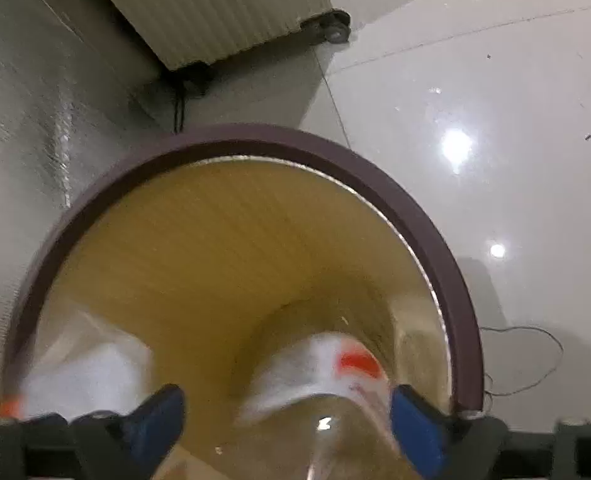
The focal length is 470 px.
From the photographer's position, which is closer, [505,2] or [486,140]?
[486,140]

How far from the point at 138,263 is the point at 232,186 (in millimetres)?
83

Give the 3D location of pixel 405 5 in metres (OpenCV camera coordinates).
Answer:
(0.224, -0.485, 0.860)

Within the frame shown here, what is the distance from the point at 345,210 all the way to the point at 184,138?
92 mm

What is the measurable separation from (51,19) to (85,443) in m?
0.599

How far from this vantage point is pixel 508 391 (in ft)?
1.954

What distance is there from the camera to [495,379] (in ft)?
1.990

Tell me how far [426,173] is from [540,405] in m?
0.401

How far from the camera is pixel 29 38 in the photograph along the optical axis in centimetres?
44.1

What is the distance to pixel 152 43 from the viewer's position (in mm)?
774

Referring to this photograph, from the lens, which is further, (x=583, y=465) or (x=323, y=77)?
(x=323, y=77)

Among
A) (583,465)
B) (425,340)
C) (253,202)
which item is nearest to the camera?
(583,465)

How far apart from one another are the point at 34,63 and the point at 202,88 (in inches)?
18.67

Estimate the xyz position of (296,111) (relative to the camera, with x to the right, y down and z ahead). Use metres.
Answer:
(0.002, -0.235, 0.839)

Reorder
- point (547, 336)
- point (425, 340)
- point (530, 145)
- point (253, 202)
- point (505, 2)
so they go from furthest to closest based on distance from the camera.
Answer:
point (505, 2) > point (530, 145) > point (547, 336) > point (253, 202) > point (425, 340)

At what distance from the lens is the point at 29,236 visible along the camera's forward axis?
368mm

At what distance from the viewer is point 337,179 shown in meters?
0.215

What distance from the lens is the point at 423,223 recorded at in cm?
18.6

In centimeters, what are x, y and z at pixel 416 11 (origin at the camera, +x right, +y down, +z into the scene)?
(24.3, -46.7, 84.8)

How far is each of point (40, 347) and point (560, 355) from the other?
64.7 centimetres

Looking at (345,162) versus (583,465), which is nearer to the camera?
(583,465)

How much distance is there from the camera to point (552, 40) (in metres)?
0.749

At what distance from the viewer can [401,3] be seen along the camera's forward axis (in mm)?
863
